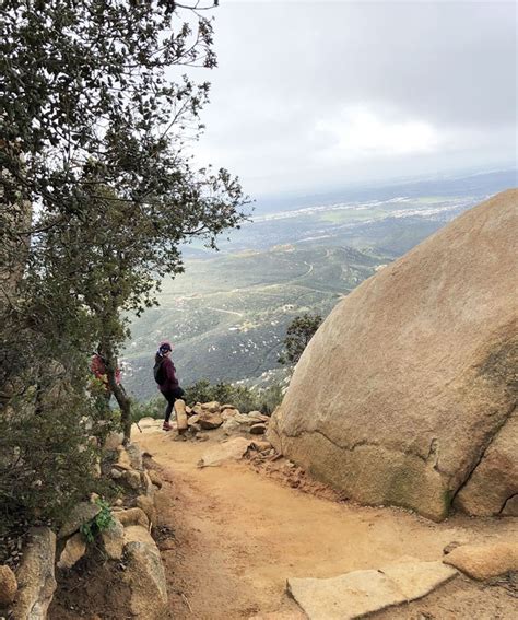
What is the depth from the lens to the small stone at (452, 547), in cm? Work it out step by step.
Edges: (443, 553), (460, 541)
True size across the line of sight ≈ 24.8 cm
Size in the image = √((460 - 443)² + (553 - 541)²) = 21 px
Focal length ≈ 500 px
Distance from the camera = focal length × true size / size in the image = 500 × 24.8 / 21 = 590.5 cm
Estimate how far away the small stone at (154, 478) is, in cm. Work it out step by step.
Edges: (148, 470), (161, 488)
True size across the line of sight ≈ 38.0 cm
Size in the image = √((161 - 148)² + (488 - 470)²) = 22 px
Distance from the camera = focal length × true size / size in the image = 500 × 38.0 / 22 = 863.6 cm
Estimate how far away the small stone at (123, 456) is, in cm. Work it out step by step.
Edges: (122, 445), (124, 469)
True size across the line of sight ≈ 37.1 cm
Size in the image = √((124 - 122)² + (469 - 445)²) = 24 px
Distance from the camera = focal length × true size / size in the image = 500 × 37.1 / 24 = 772.9 cm
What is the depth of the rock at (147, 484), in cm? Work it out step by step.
Edges: (145, 470), (148, 495)
True size across the line of sight ≈ 36.2 cm
Size in the image = √((148 - 145)² + (495 - 470)²) = 25 px
Distance from the camera = focal length × true size / size in the image = 500 × 36.2 / 25 = 724.0 cm
